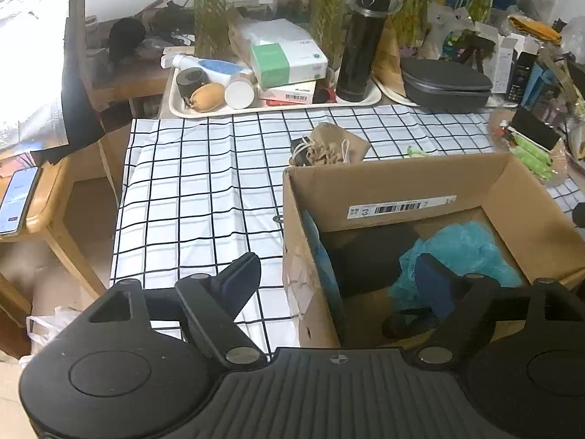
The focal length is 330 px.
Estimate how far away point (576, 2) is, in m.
1.02
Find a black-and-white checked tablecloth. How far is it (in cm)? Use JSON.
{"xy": [201, 173], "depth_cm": 46.0}
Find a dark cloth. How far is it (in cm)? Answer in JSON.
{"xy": [368, 256], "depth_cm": 32.9}
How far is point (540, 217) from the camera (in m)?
0.30
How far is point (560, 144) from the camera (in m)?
0.65
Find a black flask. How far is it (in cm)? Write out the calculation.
Pixel: (363, 44)
Opposite edges: (345, 39), (377, 47)
Size in the image = sqrt((377 - 345)^2 + (47 - 39)^2) = 33 px
Real size ≈ 6.2 cm
Depth = focal length * real size / size in the image = 330 * 6.2 / 33 = 62.0 cm
